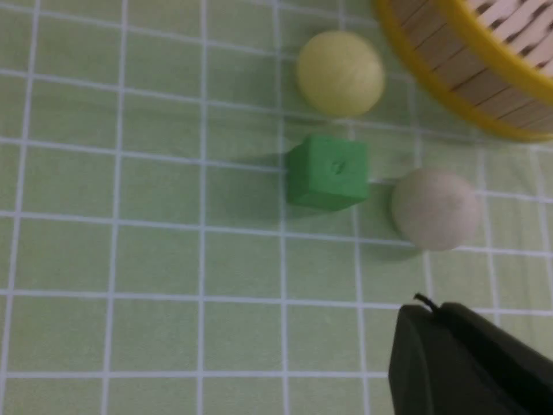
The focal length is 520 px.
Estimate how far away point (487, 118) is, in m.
0.343
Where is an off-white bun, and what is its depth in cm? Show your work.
Pixel: (435, 208)
Endpoints: (436, 169), (436, 251)
Apparent span = 251 - 169 = 82 px
True span ≈ 5.4 cm
Distance = focal length × true span / apparent span = 520 × 5.4 / 82 = 34.2 cm
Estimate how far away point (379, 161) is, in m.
0.359
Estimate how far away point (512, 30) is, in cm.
36.9
